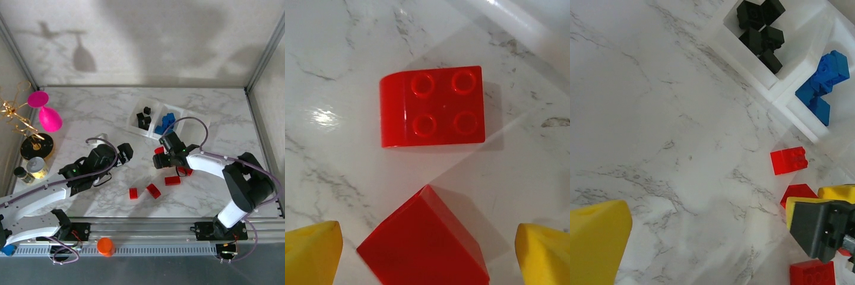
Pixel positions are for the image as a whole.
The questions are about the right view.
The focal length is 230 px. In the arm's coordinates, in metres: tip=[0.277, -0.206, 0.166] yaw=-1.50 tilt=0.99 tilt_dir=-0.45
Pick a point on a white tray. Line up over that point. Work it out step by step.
White tray: at (734, 56)
Where the gripper would land: (646, 211)
Offset right in the image ≈ 0.067 m
Offset up in the image ≈ 0.177 m
Image right, in the arm's axes = (cos(yaw), sin(yaw)) = (cos(-1.50), sin(-1.50)) = (0.071, -0.997)
Image up, in the arm's axes = (-sin(yaw), cos(yaw)) = (0.997, 0.071)
Move = offset right · image right + offset up · image up = 0.067 · (0.071, -0.997) + 0.177 · (0.997, 0.071) = (0.181, -0.054) m
Goal = tip + move = (0.277, -0.206) + (0.181, -0.054) = (0.458, -0.260) m
Distance to move = √(0.181² + (-0.054)²) = 0.189 m
Lined up before moving (within 0.02 m)? 0.189 ≥ 0.02, so no
